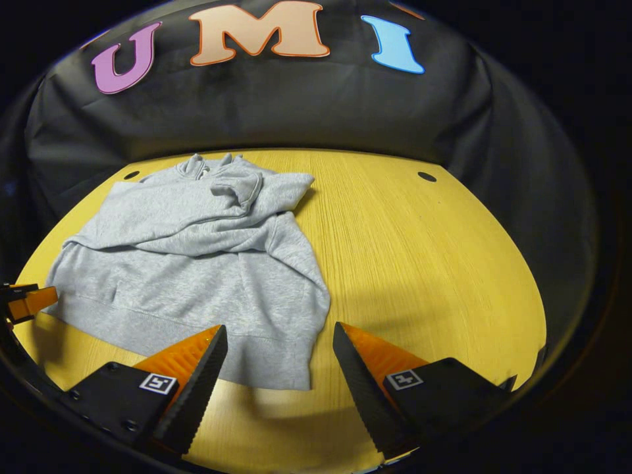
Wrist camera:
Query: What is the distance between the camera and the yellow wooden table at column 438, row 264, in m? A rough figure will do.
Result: The depth of the yellow wooden table at column 438, row 264 is 0.28 meters.
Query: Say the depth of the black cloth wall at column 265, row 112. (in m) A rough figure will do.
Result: In camera coordinates, the black cloth wall at column 265, row 112 has a depth of 0.50 meters.
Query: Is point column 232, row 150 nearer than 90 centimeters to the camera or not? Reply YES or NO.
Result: YES
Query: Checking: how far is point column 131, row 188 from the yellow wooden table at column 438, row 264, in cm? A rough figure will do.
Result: The estimated distance from the yellow wooden table at column 438, row 264 to point column 131, row 188 is 61 centimeters.
